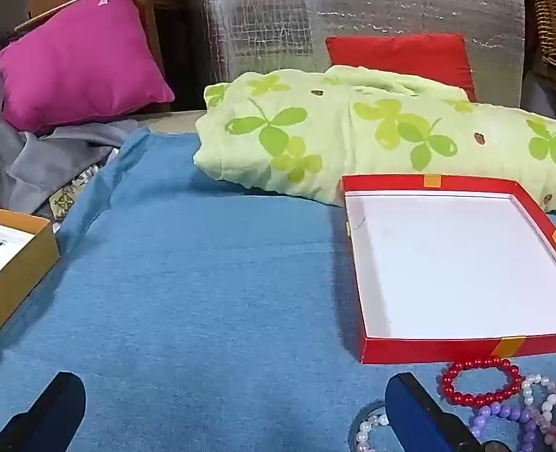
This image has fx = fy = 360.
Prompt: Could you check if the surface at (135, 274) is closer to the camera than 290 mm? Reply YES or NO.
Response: NO

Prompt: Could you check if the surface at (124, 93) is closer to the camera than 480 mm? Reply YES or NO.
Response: NO

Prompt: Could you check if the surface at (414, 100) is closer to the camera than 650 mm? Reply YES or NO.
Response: YES

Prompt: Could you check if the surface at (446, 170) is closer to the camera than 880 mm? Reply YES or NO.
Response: YES

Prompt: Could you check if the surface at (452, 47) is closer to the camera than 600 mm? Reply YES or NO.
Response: NO

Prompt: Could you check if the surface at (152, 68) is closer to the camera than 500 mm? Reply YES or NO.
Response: NO

